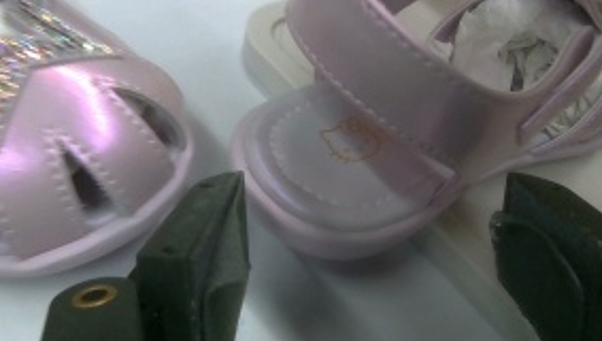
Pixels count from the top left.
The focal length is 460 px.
Which is nearer to the camera, would you say: the point at (245, 71) or the point at (130, 226)? Return JSON. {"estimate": "point at (130, 226)"}
What's the distance between the point at (130, 226) and the point at (245, 71) in inches? Return JSON. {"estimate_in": 3}
The point at (283, 30) closer than 3 inches to the lens? Return JSON. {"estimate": false}
What's the as-the-crow-flies distance from the point at (358, 145) to the point at (220, 77) in inches? Return JSON. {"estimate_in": 4}
